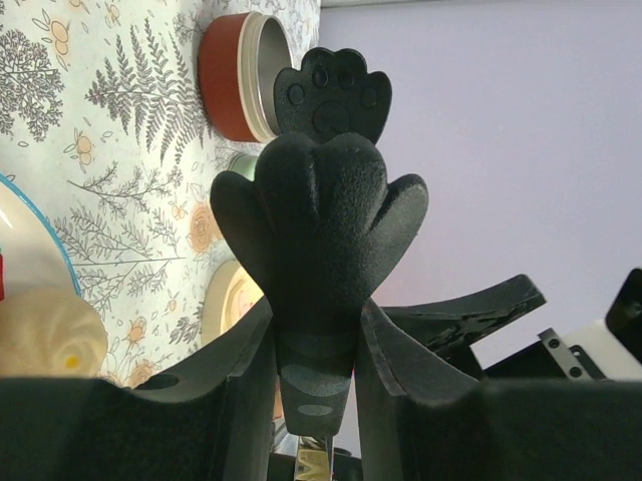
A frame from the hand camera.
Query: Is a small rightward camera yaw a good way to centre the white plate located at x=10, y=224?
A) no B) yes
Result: A
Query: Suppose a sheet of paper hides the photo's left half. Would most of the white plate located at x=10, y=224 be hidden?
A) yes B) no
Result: A
